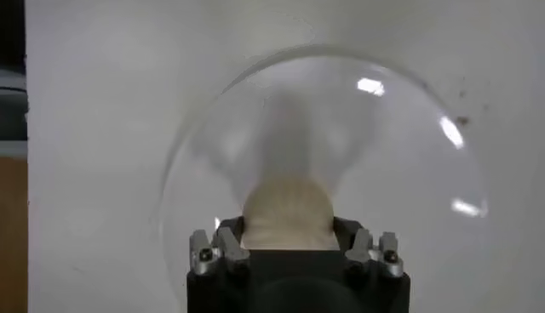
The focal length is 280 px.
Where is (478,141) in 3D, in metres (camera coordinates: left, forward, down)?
(-0.231, 0.316, -0.018)

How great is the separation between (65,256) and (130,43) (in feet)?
0.73

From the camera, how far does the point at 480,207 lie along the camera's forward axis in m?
0.31

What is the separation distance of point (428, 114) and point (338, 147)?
11.0 cm

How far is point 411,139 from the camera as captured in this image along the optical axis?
0.30 m

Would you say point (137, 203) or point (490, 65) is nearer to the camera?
point (137, 203)

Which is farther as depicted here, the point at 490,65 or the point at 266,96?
the point at 490,65

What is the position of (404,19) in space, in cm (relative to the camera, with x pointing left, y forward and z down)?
(-14.4, 30.9, -15.4)

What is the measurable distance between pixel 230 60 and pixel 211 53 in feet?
0.07

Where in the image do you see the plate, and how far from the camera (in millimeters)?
[409, 170], 298 millimeters

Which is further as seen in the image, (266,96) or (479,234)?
(479,234)

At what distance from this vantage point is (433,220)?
30.4 cm

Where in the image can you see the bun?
[289,205]

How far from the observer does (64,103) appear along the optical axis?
277 millimetres

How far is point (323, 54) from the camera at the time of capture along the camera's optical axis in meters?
0.30

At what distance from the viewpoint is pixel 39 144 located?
274 mm

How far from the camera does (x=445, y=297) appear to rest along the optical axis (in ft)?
1.00

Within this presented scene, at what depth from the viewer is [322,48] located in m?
0.30

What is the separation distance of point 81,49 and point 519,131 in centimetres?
48.9
